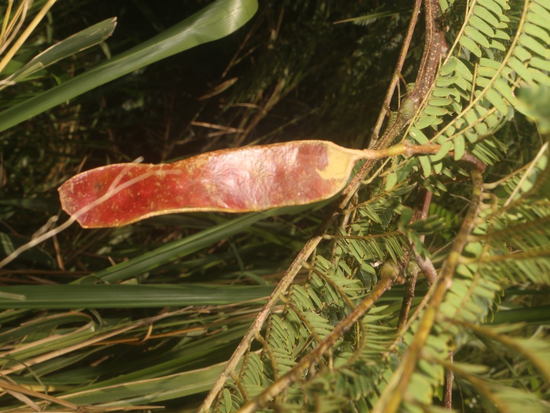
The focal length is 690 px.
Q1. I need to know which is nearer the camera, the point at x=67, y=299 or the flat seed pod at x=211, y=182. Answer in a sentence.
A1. Looking at the point at x=67, y=299 and the flat seed pod at x=211, y=182, what sits nearer the lens is the flat seed pod at x=211, y=182.

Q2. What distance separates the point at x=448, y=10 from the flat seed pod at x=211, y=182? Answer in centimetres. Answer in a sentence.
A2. Going straight from the point at x=448, y=10 to the flat seed pod at x=211, y=182 covers 10.5cm.

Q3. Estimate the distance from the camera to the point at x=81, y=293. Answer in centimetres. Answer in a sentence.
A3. The camera is separated from the point at x=81, y=293 by 27.1cm.

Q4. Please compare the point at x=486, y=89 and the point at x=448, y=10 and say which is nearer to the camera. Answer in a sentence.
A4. Of the point at x=486, y=89 and the point at x=448, y=10, the camera is closer to the point at x=486, y=89.

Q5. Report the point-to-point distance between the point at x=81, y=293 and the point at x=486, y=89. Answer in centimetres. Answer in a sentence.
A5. Going straight from the point at x=81, y=293 to the point at x=486, y=89 covers 16.6cm.

